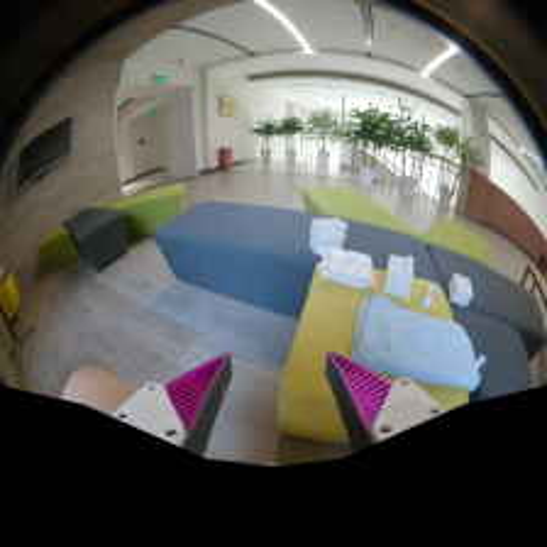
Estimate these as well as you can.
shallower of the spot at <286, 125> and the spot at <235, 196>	The spot at <235, 196>
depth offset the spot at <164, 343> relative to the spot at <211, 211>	-28.8 centimetres
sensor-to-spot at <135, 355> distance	75.9 centimetres
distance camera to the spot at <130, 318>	93.7 centimetres
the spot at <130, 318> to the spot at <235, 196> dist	230.5 centimetres
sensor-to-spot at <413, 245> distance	82.7 centimetres
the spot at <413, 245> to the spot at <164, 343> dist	122.3 centimetres
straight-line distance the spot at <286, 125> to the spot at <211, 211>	558.6 centimetres
